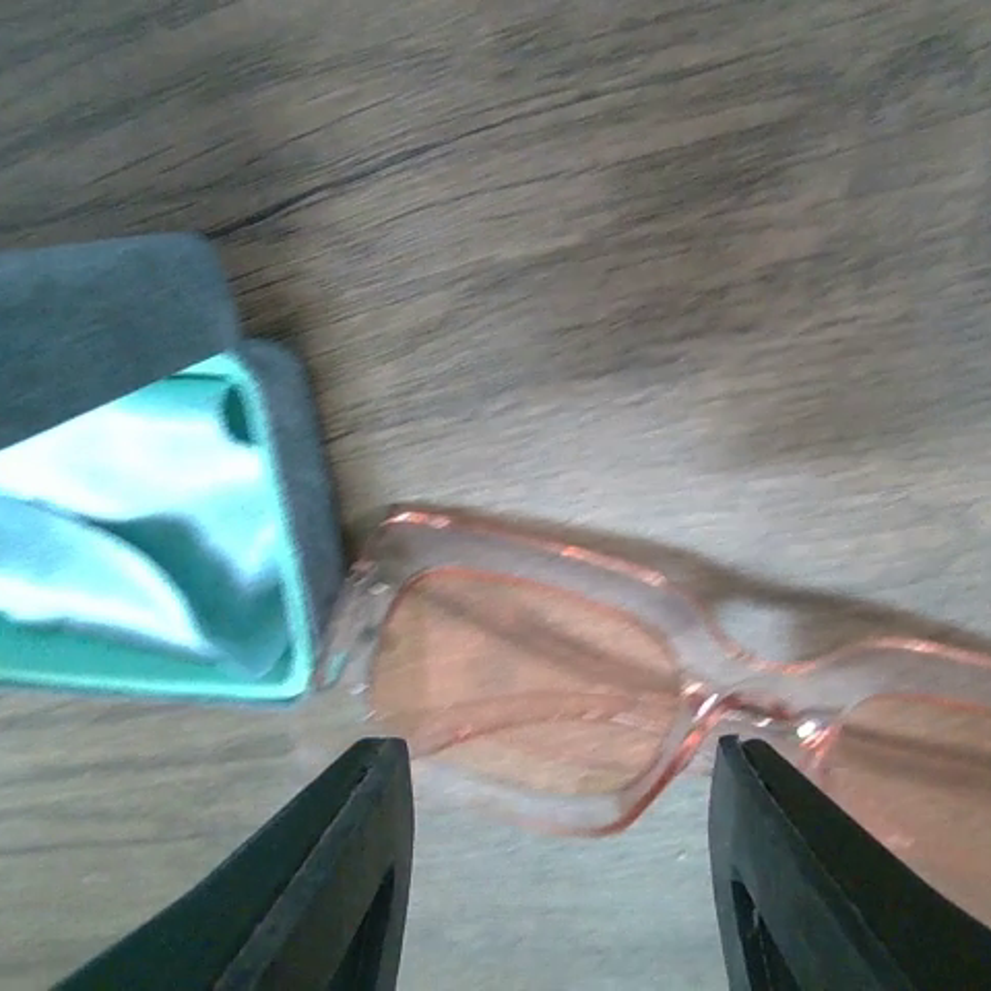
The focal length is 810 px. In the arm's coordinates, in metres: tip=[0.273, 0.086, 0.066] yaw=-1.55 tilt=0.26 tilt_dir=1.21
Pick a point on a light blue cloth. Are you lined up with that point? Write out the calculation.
Light blue cloth: pixel (126, 525)
Going straight down, the gripper lands at: (633, 589)
Offset right in the image ≈ -0.096 m
Offset up in the image ≈ 0.008 m
Image right, in the arm's axes = (cos(yaw), sin(yaw)) = (cos(-1.55), sin(-1.55)) = (0.021, -1.000)
Image up, in the arm's axes = (-sin(yaw), cos(yaw)) = (1.000, 0.021)
Move = offset right × image right + offset up × image up = -0.096 × (0.021, -1.000) + 0.008 × (1.000, 0.021) = (0.006, 0.096) m
Target = tip + move = (0.273, 0.086) + (0.006, 0.096) = (0.279, 0.182) m
Distance to move = √(0.006² + 0.096²) = 0.096 m
Lined up (within 0.02 m)? 0.096 ≥ 0.02, so no
